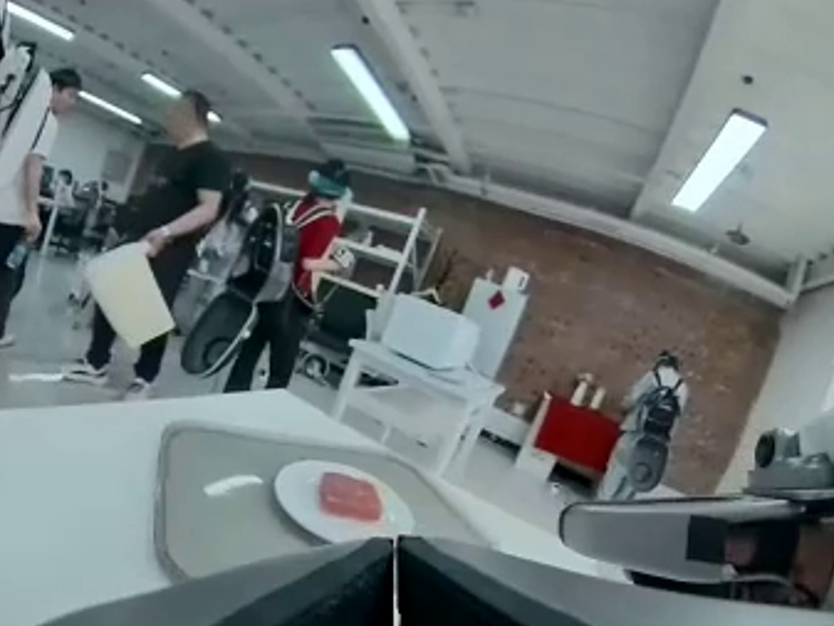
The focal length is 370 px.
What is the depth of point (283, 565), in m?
0.085
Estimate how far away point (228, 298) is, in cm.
171.7
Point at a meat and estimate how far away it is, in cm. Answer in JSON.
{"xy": [345, 498], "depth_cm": 36.3}
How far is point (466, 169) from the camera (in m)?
3.885
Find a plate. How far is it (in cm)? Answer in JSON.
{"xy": [295, 486], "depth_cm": 38.1}
